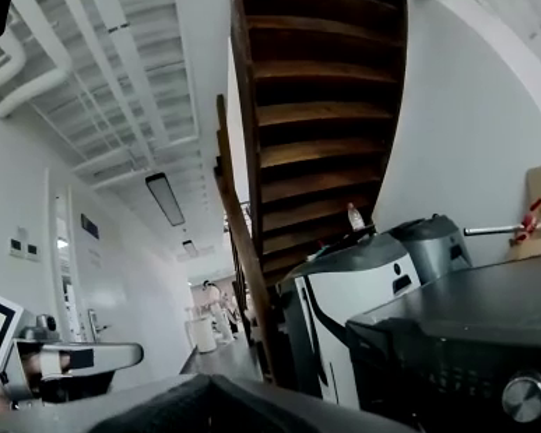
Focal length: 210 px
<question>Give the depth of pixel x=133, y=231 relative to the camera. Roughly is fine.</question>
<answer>92 in.</answer>
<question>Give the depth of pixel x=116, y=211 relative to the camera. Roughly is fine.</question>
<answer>76 in.</answer>
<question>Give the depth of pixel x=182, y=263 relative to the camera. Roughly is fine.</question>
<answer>154 in.</answer>
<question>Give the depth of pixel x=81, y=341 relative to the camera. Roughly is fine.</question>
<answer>28 in.</answer>
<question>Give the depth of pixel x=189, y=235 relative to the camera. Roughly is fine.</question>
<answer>143 in.</answer>
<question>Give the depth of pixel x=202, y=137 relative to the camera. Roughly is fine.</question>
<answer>71 in.</answer>
